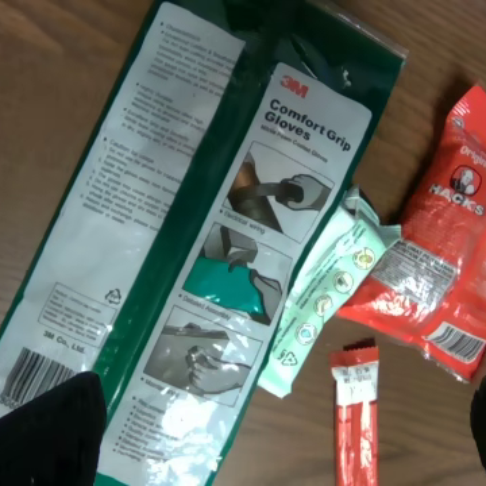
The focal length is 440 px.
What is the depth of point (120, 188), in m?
0.228
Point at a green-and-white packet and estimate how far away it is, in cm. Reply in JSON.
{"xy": [355, 240], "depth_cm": 25.5}
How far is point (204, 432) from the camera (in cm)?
23.2
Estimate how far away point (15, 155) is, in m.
0.225
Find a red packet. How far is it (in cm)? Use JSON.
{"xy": [353, 363], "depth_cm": 28.4}
